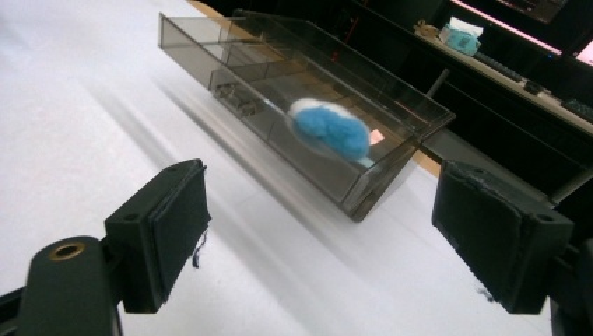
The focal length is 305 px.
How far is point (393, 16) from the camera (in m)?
1.505
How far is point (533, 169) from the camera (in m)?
1.428
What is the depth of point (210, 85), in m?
0.246
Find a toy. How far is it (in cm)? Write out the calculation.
Location: (329, 131)
Edges: (288, 111), (371, 143)
Apparent size = sqrt((371 - 288)**2 + (143 - 111)**2) = 89 px
Physical size ~ 6.0 cm
Depth = focal length * physical size / apparent size = 305 * 6.0 / 89 = 20.6 cm
